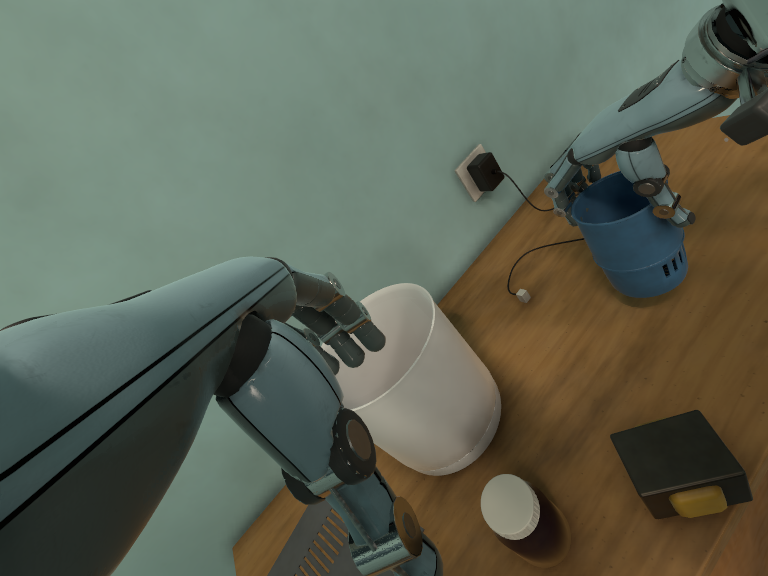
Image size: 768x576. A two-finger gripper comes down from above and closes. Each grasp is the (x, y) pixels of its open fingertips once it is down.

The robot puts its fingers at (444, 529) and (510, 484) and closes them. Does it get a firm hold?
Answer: No

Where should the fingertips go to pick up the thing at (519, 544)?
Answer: [[497, 554], [544, 479]]

